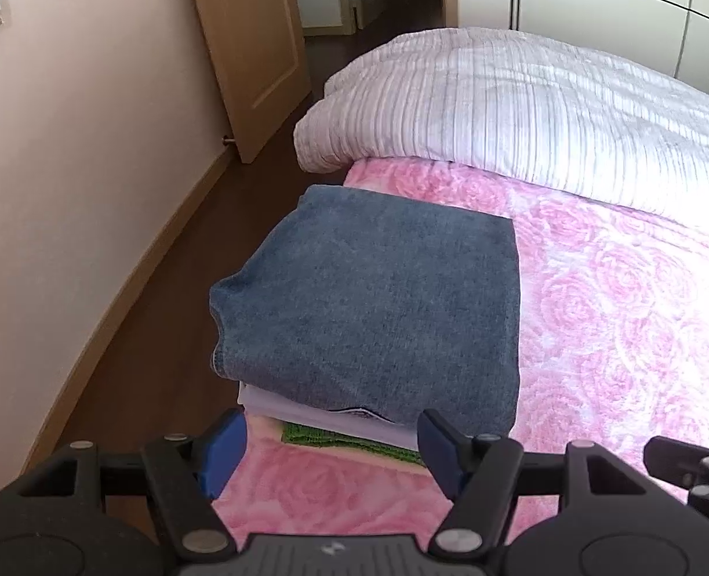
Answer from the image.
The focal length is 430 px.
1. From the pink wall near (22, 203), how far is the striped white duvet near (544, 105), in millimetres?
about 1221 mm
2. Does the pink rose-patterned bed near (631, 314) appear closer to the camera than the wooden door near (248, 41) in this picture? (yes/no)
yes
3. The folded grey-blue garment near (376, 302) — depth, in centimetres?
about 36 cm
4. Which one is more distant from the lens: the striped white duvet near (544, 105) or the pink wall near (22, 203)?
the pink wall
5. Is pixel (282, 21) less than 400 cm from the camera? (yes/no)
yes
